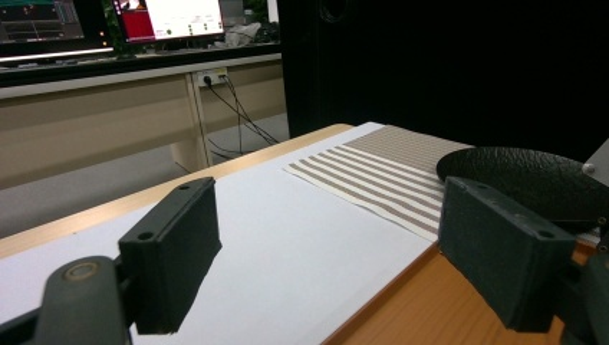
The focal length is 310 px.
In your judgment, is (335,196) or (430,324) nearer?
(430,324)

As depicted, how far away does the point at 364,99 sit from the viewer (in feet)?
3.576

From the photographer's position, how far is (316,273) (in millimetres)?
309

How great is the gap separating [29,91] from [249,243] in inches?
50.46

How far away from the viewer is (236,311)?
27.0 cm

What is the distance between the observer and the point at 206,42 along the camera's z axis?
75.06 inches

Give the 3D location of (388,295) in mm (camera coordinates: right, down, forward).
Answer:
(73, 107, 272)

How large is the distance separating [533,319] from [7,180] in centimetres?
163.6

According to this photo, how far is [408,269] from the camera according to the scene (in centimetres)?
29.3

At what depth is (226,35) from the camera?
1.963 m

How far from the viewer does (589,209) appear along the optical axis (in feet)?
1.162

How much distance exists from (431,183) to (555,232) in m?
0.419

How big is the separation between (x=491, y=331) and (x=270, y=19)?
245.0 cm

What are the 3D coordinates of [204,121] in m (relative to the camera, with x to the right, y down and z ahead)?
(-0.515, -0.264, 1.604)

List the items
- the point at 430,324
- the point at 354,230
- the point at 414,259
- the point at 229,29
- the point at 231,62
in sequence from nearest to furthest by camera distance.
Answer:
the point at 430,324 → the point at 414,259 → the point at 354,230 → the point at 231,62 → the point at 229,29

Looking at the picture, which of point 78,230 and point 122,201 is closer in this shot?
point 78,230

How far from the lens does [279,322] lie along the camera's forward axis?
0.259 metres
